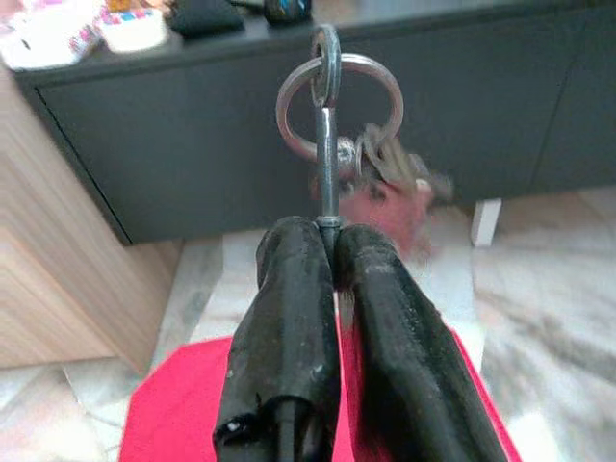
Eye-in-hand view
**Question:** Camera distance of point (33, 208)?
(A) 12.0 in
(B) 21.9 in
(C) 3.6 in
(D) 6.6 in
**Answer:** (B)

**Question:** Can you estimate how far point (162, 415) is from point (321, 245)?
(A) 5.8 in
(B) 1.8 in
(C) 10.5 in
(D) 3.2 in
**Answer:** (C)

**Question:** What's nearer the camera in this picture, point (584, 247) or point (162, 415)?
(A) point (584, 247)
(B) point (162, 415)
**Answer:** (B)

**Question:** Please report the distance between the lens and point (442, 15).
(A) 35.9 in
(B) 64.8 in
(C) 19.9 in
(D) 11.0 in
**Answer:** (C)

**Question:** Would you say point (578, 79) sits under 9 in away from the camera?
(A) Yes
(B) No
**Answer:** (B)

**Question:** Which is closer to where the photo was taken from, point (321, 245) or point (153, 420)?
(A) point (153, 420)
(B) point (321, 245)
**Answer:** (B)

